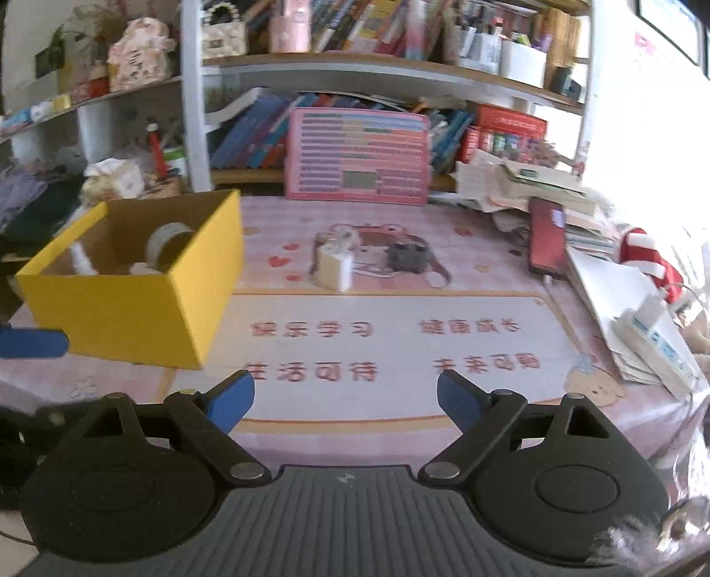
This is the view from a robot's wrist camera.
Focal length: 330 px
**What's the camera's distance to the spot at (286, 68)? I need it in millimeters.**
654

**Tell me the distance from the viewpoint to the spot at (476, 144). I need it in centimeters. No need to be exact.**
74

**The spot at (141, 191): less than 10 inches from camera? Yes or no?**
no

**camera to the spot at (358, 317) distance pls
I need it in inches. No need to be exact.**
16

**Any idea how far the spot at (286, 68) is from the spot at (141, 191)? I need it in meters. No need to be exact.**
0.45

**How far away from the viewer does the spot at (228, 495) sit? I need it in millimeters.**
48

